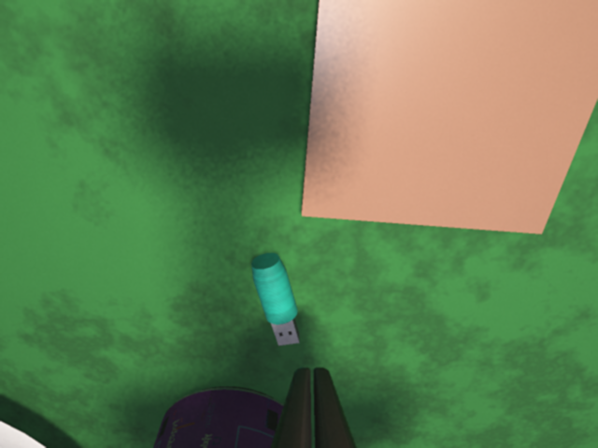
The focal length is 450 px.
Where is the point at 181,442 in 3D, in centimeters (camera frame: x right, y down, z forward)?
(-4.5, 8.4, 17.0)

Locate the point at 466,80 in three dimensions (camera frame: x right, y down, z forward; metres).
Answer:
(0.045, -0.039, 0.120)

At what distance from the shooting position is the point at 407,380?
18.9cm

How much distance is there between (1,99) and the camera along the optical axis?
132 mm

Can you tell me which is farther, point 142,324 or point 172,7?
point 142,324

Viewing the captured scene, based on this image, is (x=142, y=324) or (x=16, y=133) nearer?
(x=16, y=133)

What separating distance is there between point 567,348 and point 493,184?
0.09 metres

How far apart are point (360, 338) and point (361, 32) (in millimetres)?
114

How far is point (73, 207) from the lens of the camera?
15.0cm

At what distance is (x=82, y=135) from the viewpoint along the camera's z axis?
0.450ft

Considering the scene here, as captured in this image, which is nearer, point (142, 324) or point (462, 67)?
point (462, 67)

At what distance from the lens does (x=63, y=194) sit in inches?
5.82

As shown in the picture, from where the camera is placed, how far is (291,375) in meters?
0.19

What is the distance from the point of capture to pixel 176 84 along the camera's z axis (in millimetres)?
128

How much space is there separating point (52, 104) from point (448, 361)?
170 millimetres

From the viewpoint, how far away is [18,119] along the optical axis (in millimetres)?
135

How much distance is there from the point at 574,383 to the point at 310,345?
112 millimetres
